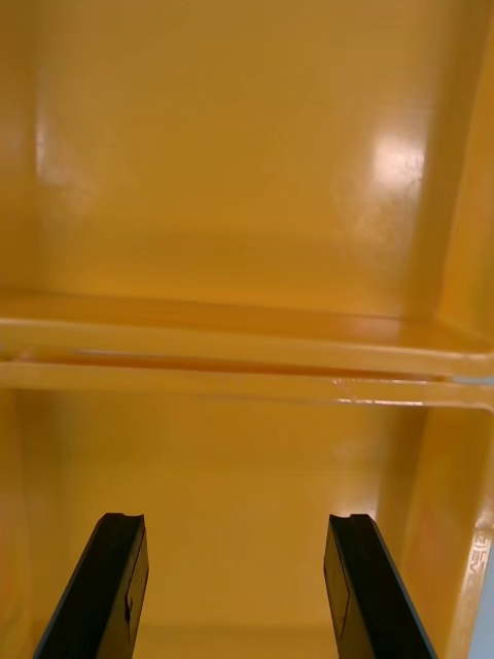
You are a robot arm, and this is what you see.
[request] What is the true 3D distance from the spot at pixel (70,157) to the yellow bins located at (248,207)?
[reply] Approximately 11.8 centimetres
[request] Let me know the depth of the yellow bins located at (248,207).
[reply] Approximately 26.7 centimetres
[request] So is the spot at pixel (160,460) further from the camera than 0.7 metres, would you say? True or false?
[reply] False
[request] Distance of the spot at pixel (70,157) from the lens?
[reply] Approximately 25.7 centimetres
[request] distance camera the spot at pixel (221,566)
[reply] Approximately 32.7 centimetres
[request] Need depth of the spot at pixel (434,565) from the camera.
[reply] Approximately 29.3 centimetres
